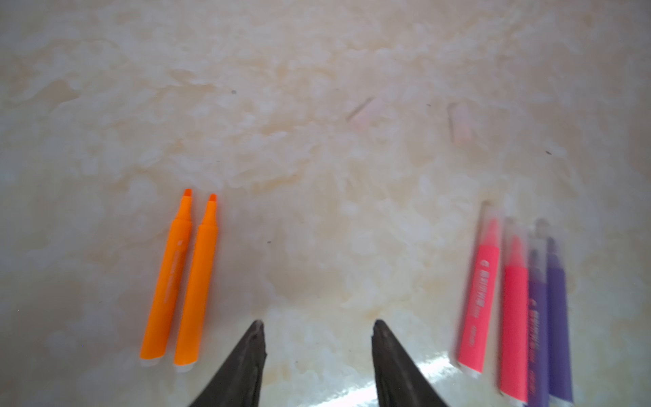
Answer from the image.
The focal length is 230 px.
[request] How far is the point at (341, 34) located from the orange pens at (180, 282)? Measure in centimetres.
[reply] The distance is about 28.0 centimetres.
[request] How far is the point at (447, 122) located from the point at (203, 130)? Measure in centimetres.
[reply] The distance is about 24.4 centimetres.
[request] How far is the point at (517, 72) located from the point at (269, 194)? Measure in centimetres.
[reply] The distance is about 30.5 centimetres.
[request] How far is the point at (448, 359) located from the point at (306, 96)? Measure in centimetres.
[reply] The distance is about 25.4 centimetres.
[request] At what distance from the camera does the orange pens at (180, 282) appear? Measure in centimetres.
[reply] I'd estimate 18.3 centimetres.
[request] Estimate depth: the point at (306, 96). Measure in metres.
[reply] Close to 0.232 metres.
